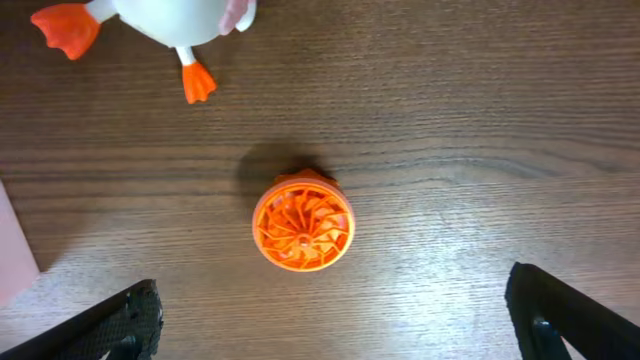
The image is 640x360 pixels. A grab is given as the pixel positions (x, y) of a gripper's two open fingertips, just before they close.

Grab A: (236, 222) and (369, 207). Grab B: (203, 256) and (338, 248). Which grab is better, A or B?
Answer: A

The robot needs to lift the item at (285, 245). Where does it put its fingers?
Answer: [[236, 215], [367, 213]]

